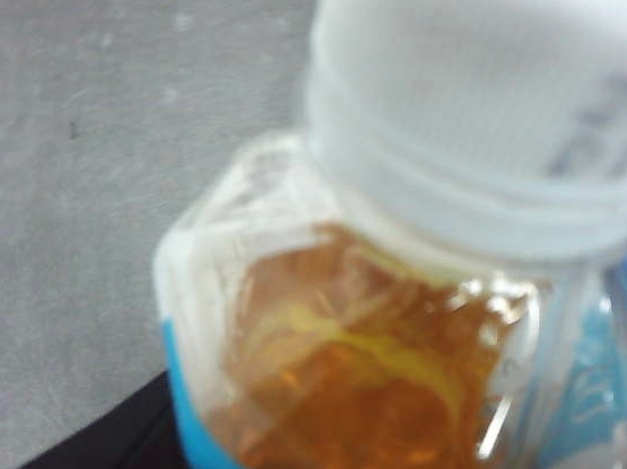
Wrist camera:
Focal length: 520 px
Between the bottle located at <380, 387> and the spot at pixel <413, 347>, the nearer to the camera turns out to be the bottle located at <380, 387>.
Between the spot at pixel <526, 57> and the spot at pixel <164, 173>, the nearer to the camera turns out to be the spot at pixel <526, 57>.
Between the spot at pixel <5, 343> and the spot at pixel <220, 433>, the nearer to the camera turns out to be the spot at pixel <220, 433>.
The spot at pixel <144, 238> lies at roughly 35.0cm from the camera.
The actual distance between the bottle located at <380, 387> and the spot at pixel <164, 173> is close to 31.0cm.
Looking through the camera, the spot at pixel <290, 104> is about 37.5cm away.
